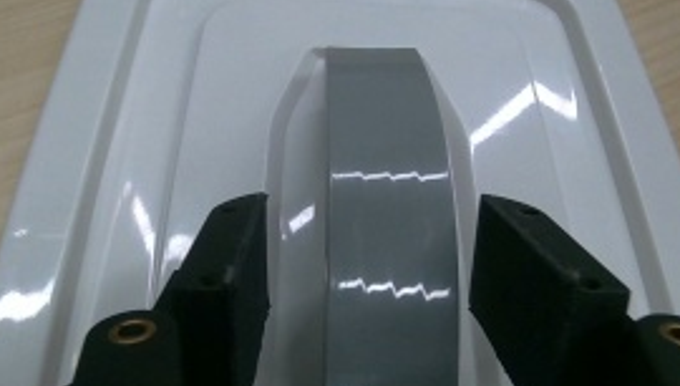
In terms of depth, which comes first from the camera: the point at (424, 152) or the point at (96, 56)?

point at (424, 152)

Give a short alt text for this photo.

Black gripper over a glossy white plastic object with a grey strip

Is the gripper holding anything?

No, its black fingers are open on either side of the grey strip and don't appear to be gripping it.

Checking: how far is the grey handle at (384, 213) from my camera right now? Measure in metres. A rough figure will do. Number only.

0.11

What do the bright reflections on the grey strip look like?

They look like thin, jagged white lines running across the strip.

